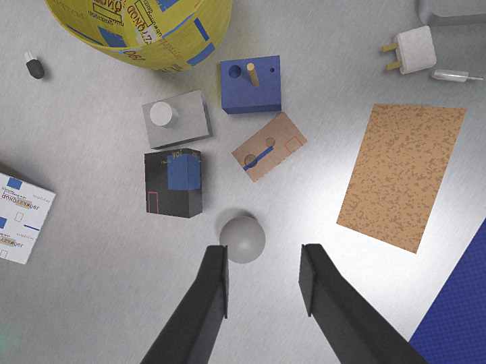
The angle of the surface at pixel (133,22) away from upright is 90°.
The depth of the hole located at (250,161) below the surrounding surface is 0.9cm.
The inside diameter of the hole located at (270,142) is 1.2cm.
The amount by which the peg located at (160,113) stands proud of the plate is 1.9cm.
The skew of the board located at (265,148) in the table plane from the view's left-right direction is 38°.
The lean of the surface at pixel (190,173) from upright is 2°.
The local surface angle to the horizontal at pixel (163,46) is 88°.
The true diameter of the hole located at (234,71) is 1.6cm.
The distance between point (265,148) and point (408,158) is 15.8cm.
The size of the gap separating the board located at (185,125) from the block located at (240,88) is 2.5cm.
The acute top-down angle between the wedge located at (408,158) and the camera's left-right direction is 74°.
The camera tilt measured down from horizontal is 80°.
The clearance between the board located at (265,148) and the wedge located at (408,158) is 6.3cm.
